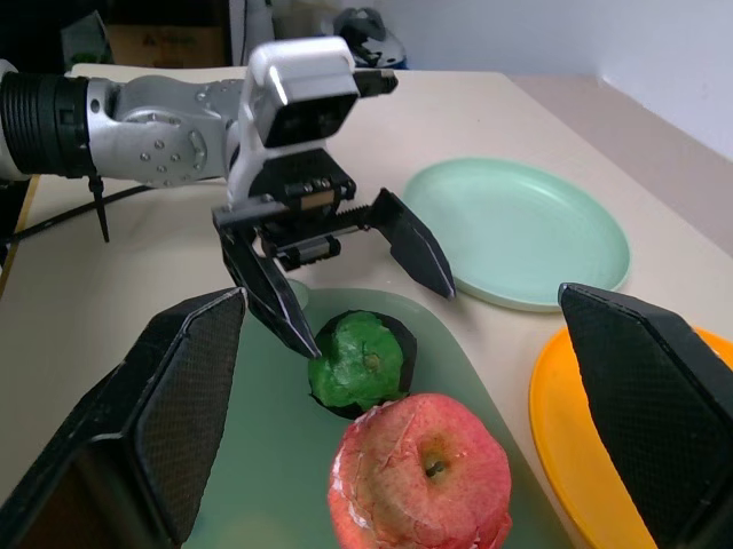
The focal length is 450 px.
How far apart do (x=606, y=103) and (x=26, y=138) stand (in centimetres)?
74.6

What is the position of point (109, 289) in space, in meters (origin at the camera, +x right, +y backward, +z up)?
(-0.172, -0.308, -0.011)

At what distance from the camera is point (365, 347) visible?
0.735ft

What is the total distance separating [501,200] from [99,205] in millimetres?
350

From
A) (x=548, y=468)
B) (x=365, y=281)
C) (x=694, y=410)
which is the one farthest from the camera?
(x=365, y=281)

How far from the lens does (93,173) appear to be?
268mm

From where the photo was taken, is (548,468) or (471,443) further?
(548,468)

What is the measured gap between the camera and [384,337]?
23.0cm

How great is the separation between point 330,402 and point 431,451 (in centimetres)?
5.8

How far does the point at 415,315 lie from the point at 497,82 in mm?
527

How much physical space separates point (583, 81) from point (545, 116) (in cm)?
21.3

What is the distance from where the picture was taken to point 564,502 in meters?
0.22

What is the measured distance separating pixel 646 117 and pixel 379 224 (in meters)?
0.62

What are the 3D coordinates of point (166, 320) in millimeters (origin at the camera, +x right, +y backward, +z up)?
(-32, -73, -8)

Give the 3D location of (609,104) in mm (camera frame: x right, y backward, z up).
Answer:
(384, -692, 261)

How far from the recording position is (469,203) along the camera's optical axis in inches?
16.91

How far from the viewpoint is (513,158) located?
1.679 feet

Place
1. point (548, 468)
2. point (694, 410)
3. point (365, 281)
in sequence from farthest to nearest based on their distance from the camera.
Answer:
point (365, 281)
point (548, 468)
point (694, 410)

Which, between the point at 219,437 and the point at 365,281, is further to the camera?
the point at 365,281

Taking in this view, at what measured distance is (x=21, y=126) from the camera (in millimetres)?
241

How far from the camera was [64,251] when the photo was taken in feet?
1.08

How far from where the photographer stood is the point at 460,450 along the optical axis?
0.19m

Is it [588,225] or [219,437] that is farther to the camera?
[588,225]
